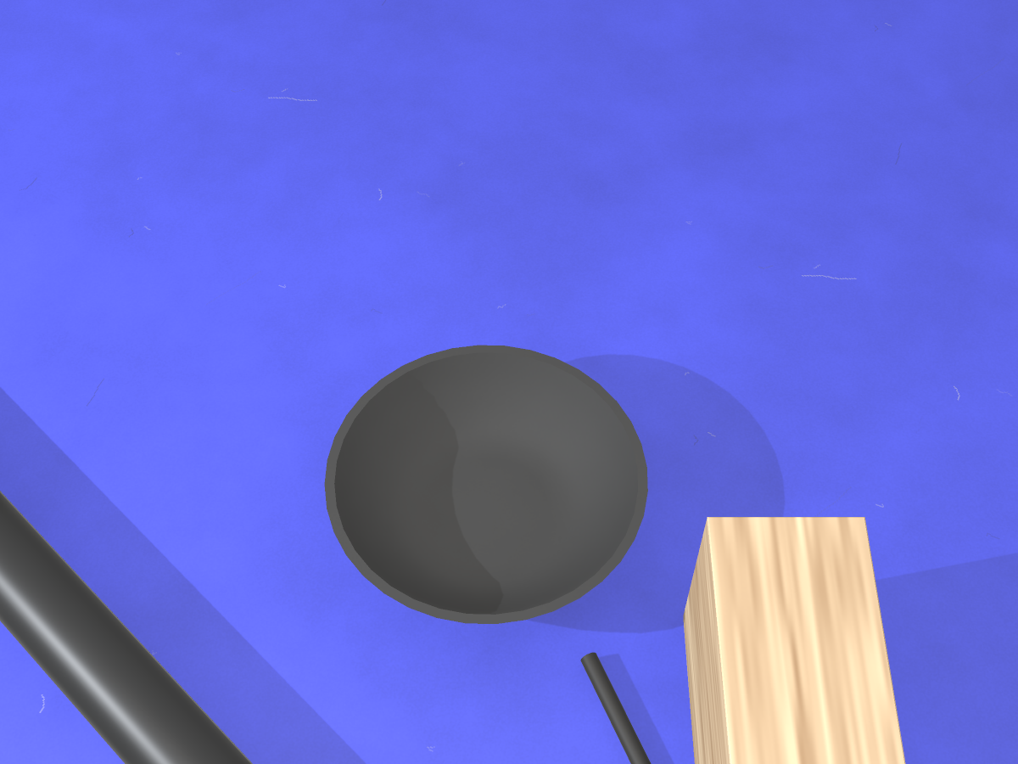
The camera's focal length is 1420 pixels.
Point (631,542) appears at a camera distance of 42 centimetres.
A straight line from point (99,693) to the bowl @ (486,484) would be 13 centimetres long.
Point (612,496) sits 44 centimetres from the camera.
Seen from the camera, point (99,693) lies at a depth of 39 centimetres.
